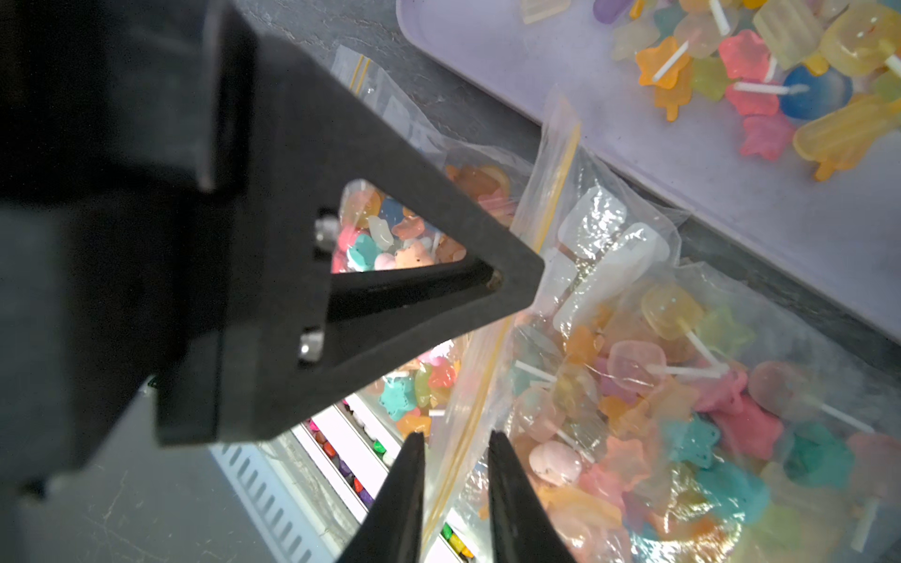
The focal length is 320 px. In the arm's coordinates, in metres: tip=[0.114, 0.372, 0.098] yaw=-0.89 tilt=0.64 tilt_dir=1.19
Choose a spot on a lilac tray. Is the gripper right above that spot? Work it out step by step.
Lilac tray: pixel (824, 229)
Spot straight below the gripper: (495, 399)
Gap right in the picture ≈ 0.138 m
Gap up in the picture ≈ 0.074 m
Picture right, in the arm's axes = (cos(yaw), sin(yaw)) = (cos(-0.89), sin(-0.89)) = (0.629, -0.777)
Picture up, in the arm's axes = (-sin(yaw), cos(yaw)) = (0.777, 0.629)
Move = gap right * picture right + gap up * picture up = 0.138 * (0.629, -0.777) + 0.074 * (0.777, 0.629) = (0.144, -0.061) m
Target = tip + move = (0.114, 0.372) + (0.144, -0.061) = (0.258, 0.311) m
Length of the move = sqrt(0.144^2 + (-0.061)^2) = 0.156 m
Lined up (within 0.02 m)? 0.156 >= 0.02, so no
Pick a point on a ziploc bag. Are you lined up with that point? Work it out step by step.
Ziploc bag: pixel (602, 235)
Spot straight below the gripper: (495, 399)
Gap right in the picture ≈ 0.048 m
Gap up in the picture ≈ 0.070 m
Picture right, in the arm's axes = (cos(yaw), sin(yaw)) = (cos(-0.89), sin(-0.89)) = (0.629, -0.777)
Picture up, in the arm's axes = (-sin(yaw), cos(yaw)) = (0.777, 0.629)
Move = gap right * picture right + gap up * picture up = 0.048 * (0.629, -0.777) + 0.070 * (0.777, 0.629) = (0.085, 0.007) m
Target = tip + move = (0.114, 0.372) + (0.085, 0.007) = (0.199, 0.379) m
Length of the move = sqrt(0.085^2 + 0.007^2) = 0.085 m
Lined up (within 0.02 m)? 0.085 >= 0.02, so no
